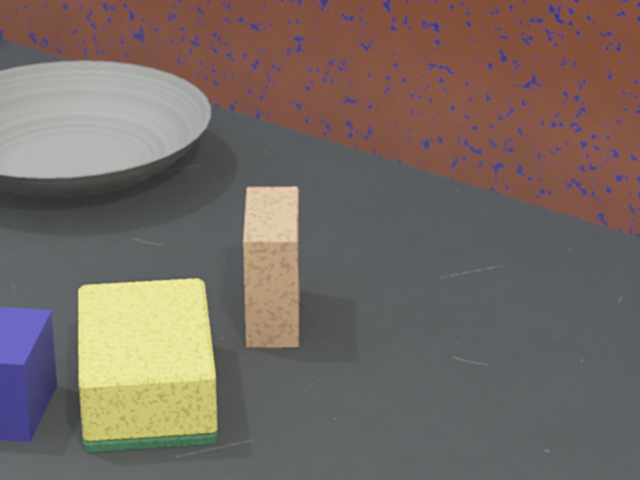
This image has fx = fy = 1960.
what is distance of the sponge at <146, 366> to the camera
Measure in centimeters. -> 97.3 centimeters
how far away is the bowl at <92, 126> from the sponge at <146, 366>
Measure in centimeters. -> 37.9 centimeters
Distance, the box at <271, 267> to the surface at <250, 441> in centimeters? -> 10.5 centimeters
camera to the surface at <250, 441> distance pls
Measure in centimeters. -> 98.6 centimeters
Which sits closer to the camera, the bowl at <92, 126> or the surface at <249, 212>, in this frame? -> The surface at <249, 212>
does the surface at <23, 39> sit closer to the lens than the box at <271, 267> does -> No
